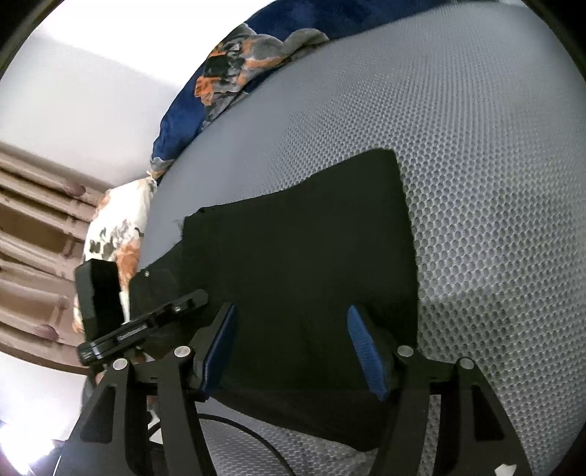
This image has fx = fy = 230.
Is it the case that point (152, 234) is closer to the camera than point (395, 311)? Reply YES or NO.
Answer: NO.
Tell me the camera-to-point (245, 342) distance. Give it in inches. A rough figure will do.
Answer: ~8 inches.
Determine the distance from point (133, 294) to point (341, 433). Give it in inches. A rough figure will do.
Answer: ~18 inches.
